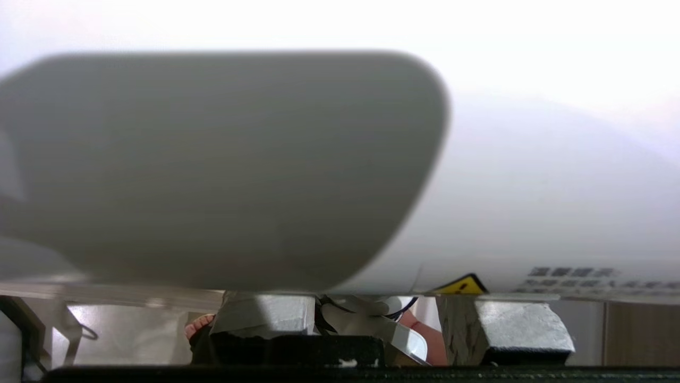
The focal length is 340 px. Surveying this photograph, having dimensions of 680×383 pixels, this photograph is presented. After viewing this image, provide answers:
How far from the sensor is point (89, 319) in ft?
2.546

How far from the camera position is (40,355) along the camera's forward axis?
608mm

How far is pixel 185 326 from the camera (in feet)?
2.802

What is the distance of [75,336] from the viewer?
0.768 metres
